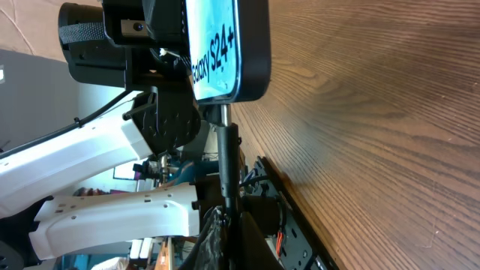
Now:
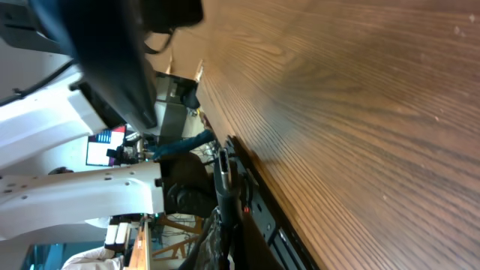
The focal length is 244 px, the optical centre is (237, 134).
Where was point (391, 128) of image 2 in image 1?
[441, 158]
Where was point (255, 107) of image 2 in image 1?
[286, 129]
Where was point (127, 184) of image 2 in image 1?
[165, 206]
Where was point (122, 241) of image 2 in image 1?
[146, 255]
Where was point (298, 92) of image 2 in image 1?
[333, 116]
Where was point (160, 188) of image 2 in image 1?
[197, 211]
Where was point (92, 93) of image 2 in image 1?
[143, 122]
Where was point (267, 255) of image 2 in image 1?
on the gripper
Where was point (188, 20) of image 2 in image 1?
moved
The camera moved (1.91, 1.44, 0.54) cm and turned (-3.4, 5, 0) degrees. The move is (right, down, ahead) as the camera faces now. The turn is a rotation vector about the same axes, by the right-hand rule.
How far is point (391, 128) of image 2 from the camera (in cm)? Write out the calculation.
Same point in image 1: (441, 158)
Lens distortion: small
Corrected for the turn = (441, 158) rotated by (3.4, -5, 0) degrees = (407, 142)
Disparity in x = 407 − 391 = 16 px
Pixels from centre = 407 − 237 = 170 px
Depth = (focal length × move right − pixels from centre × move ahead) / disparity = (244 × 1.91 − 170 × 0.54) / 16 = (466.04 − 91.8) / 16 = 374.24 / 16 = 23.4 cm
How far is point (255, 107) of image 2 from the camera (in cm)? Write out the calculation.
Same point in image 1: (286, 129)
Lens distortion: small
Corrected for the turn = (286, 129) rotated by (3.4, -5, 0) degrees = (264, 115)
Disparity in x = 264 − 255 = 9 px, too small to triangulate
Depth ≈ 48.2 cm
